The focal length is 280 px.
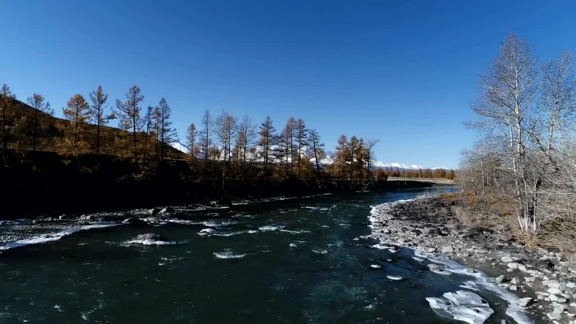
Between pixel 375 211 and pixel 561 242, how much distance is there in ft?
56.8

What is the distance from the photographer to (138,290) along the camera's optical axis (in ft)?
28.9

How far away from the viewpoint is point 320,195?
163 feet

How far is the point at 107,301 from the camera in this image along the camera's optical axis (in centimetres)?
799

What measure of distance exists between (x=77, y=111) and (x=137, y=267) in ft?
89.5

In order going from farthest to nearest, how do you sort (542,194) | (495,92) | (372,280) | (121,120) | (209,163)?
(209,163), (121,120), (495,92), (542,194), (372,280)

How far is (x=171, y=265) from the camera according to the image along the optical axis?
1122cm

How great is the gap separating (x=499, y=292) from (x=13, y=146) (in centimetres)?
3674

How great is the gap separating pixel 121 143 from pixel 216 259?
25.9 metres

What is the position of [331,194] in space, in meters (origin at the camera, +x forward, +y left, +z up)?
(51.81, -8.00, -5.86)

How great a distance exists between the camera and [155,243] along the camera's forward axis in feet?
46.6

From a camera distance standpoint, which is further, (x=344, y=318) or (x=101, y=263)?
(x=101, y=263)

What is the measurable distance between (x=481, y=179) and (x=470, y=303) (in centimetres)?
4128

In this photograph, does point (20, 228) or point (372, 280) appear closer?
point (372, 280)

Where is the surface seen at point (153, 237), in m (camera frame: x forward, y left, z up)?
(14.79, 7.01, -3.92)

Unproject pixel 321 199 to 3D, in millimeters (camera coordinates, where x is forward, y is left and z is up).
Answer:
(41875, -5005, -5469)

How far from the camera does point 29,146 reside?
1288 inches

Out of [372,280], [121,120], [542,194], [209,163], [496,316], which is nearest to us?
[496,316]

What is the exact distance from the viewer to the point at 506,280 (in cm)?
922

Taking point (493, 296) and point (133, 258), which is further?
point (133, 258)

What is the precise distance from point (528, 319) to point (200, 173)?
122ft

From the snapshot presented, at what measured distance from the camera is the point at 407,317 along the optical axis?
724cm

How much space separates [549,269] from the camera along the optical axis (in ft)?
31.8
